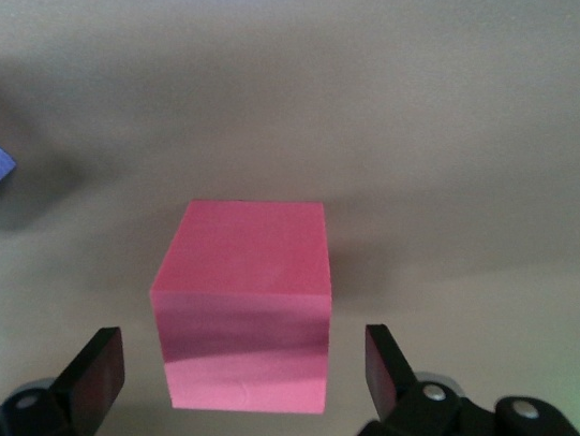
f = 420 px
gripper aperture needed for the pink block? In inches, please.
Roughly 2.2 in.
